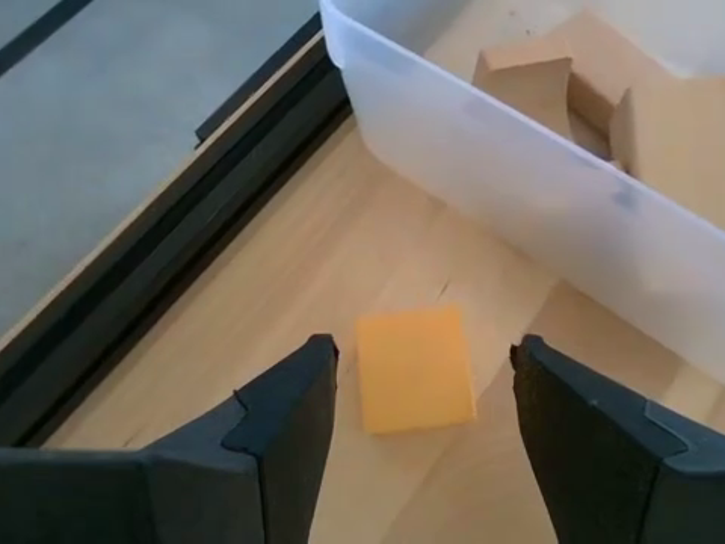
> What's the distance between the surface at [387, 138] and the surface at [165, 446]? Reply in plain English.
My estimate is 4.9 inches.
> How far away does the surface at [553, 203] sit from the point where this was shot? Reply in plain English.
Looks like 5.2 inches.
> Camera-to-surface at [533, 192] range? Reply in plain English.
5.2 inches, roughly.
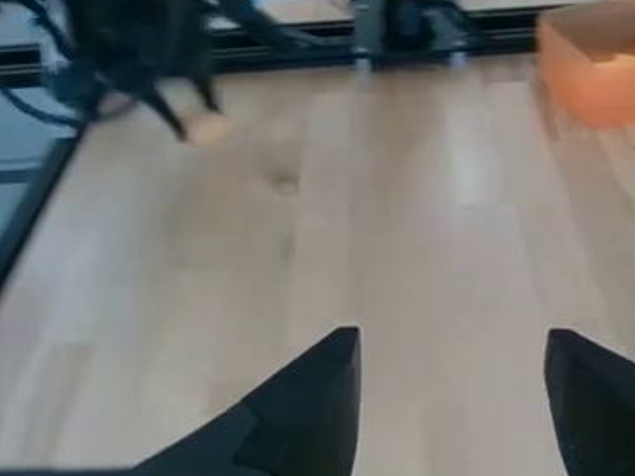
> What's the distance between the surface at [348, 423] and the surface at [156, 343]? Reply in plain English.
My estimate is 14.4 inches.
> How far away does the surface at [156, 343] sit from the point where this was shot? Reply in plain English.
Looks like 17.3 inches.
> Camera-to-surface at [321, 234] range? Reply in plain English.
19.4 inches, roughly.
